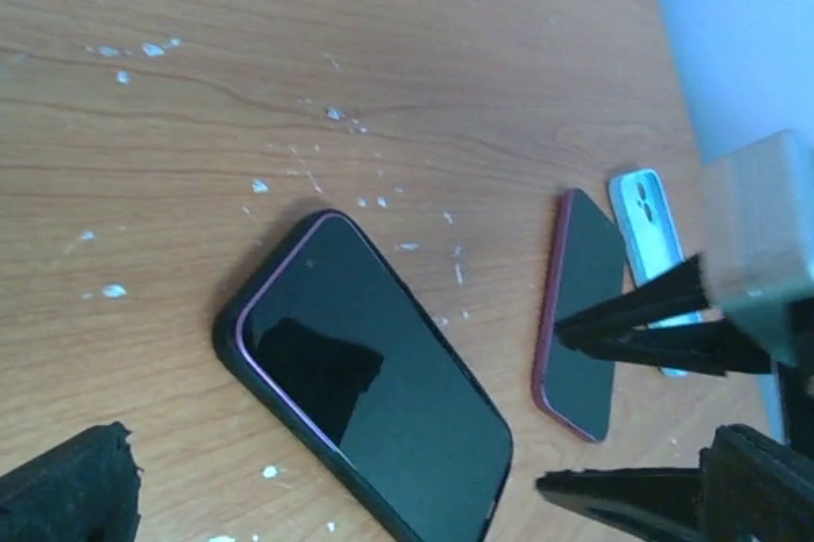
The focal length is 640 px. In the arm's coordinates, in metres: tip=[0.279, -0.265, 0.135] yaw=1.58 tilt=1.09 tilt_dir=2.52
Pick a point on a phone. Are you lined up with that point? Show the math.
Phone: at (324, 335)
Where the gripper would land, going straight down: (73, 472)
Gap right in the picture ≈ 0.074 m
Gap up in the picture ≈ 0.047 m
Picture right, in the arm's axes = (cos(yaw), sin(yaw)) = (cos(1.58), sin(1.58)) = (-0.009, 1.000)
Picture up, in the arm's axes = (-sin(yaw), cos(yaw)) = (-1.000, -0.009)
Move = gap right × picture right + gap up × picture up = 0.074 × (-0.009, 1.000) + 0.047 × (-1.000, -0.009) = (-0.048, 0.074) m
Target = tip + move = (0.279, -0.265) + (-0.048, 0.074) = (0.231, -0.191) m
Distance to move = √((-0.048)² + 0.074²) = 0.088 m
Lined up (within 0.02 m)? 0.088 ≥ 0.02, so no
